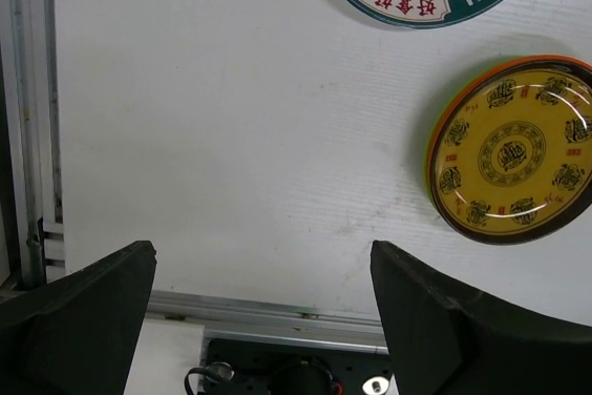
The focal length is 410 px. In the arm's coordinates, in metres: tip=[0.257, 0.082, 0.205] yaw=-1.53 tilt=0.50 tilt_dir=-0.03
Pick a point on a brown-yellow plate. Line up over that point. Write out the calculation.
Brown-yellow plate: at (519, 156)
Going straight down, the gripper lands at: (259, 132)
Offset right in the picture: about 0.208 m
Offset up in the picture: about -0.019 m
Picture right, in the arm's axes = (cos(yaw), sin(yaw)) = (cos(-1.53), sin(-1.53)) = (0.041, -0.999)
Picture up, in the arm's axes = (-sin(yaw), cos(yaw)) = (0.999, 0.041)
Move = offset right * picture right + offset up * picture up = 0.208 * (0.041, -0.999) + (-0.019) * (0.999, 0.041) = (-0.010, -0.209) m
Goal = tip + move = (0.257, 0.082) + (-0.010, -0.209) = (0.247, -0.127) m
Distance to move = sqrt((-0.010)^2 + (-0.209)^2) = 0.209 m
Already lined up (within 0.02 m)? 0.209 >= 0.02, so no
